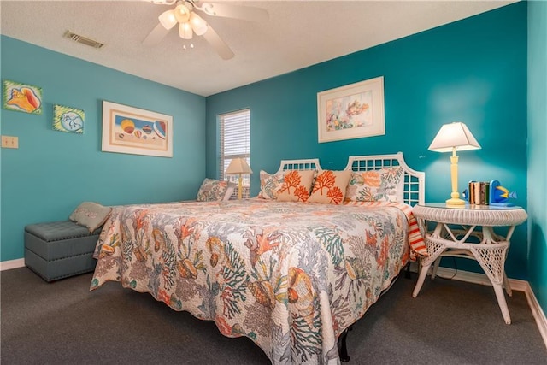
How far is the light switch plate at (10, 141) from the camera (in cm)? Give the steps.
Opposite edges: (1, 142), (18, 142)
Actual span: about 18.2 cm
Apparent span = 18 - 1 = 17 px
Focal length: about 260 px
Distance from the camera = focal length * actual span / apparent span = 260 * 18.2 / 17 = 278.4 cm
